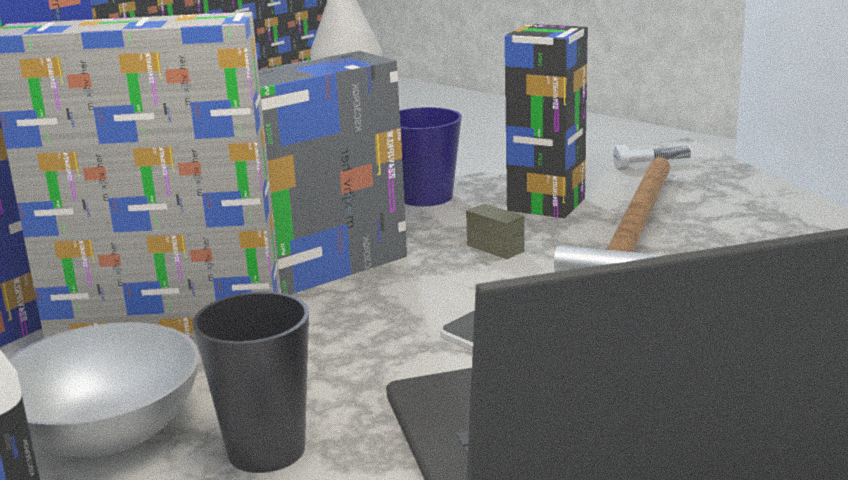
- Depth to the hammer at (626, 229), please.
(1) 107 cm (2) 480 cm (3) 226 cm
- 1
- What's the distance from my viewpoint to the box at (334, 166)?
(1) 100 cm (2) 147 cm
- 1
- Guess how far the spot at (356, 289) is from the lens.
(1) 47 cm (2) 102 cm
- 2
- What distance separates the hammer at (626, 229) from the box at (334, 166)?
(1) 30 cm (2) 18 cm (3) 49 cm
- 1
- How far back from the lens is the spot at (790, 110)?
(1) 962 cm (2) 135 cm (3) 500 cm (4) 260 cm
- 2
- Which one is farther, camera-wise: the spot at (431, 360) or the spot at (806, 389)?
(1) the spot at (806, 389) (2) the spot at (431, 360)
- 2
